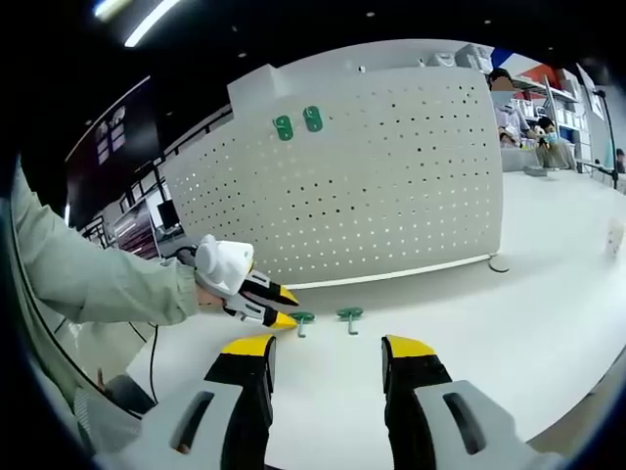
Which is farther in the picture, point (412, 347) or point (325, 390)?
point (325, 390)

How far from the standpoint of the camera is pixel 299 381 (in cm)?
23.2

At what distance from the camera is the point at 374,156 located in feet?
0.990

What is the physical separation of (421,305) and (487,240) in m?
0.198

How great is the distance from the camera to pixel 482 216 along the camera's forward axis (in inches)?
11.89

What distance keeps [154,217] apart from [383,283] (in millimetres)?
6011

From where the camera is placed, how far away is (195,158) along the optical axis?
1.159 feet

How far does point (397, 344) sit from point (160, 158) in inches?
27.79

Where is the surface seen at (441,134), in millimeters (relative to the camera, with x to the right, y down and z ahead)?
(188, -170, 261)

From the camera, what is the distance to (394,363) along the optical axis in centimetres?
7.1

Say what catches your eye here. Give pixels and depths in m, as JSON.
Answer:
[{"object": "white pegboard", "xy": [391, 176], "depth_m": 0.310}]

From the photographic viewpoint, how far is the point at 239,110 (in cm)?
230.8

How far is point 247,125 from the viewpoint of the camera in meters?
0.309

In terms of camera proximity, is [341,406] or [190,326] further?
[190,326]

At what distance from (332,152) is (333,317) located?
27.4 centimetres

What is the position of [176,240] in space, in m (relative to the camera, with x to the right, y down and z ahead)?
(-1.922, -0.004, 2.205)

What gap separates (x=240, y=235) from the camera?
1.358 ft

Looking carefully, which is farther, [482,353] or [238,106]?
[238,106]
